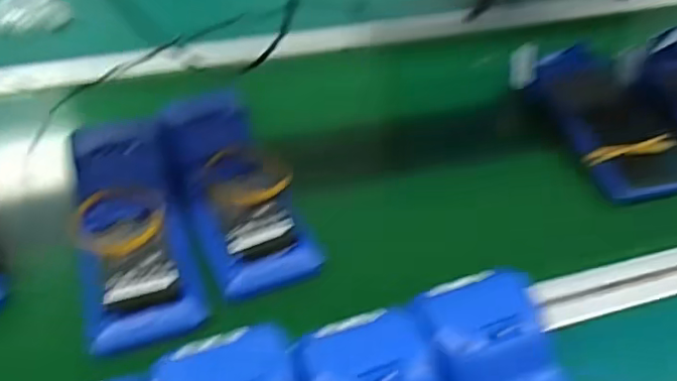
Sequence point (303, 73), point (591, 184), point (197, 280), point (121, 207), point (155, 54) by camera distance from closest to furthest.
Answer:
point (197, 280) < point (121, 207) < point (591, 184) < point (155, 54) < point (303, 73)

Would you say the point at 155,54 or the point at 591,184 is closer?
the point at 591,184

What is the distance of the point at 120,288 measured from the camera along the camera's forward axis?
0.44m

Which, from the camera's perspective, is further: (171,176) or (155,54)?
(155,54)

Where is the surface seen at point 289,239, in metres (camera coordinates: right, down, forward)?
(-0.039, 0.039, 0.483)

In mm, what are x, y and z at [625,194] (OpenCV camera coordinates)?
(268, 3, 568)

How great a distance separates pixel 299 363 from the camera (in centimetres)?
35.8

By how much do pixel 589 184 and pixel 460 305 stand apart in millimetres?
281

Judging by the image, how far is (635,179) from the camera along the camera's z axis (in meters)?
0.59

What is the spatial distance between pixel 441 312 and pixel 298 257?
133 millimetres

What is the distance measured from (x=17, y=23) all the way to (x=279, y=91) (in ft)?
1.08

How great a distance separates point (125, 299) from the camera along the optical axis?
17.15 inches

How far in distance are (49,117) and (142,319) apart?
310 millimetres

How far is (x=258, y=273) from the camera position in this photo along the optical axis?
46.3 centimetres

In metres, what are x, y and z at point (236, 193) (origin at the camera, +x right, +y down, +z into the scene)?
(-0.087, 0.002, 0.513)

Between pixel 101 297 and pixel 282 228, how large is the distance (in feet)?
0.47

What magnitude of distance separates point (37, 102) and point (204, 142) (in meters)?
0.21

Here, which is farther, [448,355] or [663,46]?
[663,46]

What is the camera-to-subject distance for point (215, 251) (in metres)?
0.48

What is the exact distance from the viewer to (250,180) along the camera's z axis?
52.0 centimetres

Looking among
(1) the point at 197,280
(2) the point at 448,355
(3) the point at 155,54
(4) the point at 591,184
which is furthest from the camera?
(3) the point at 155,54

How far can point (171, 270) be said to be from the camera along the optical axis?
455 millimetres

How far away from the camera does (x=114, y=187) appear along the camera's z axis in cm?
51.2
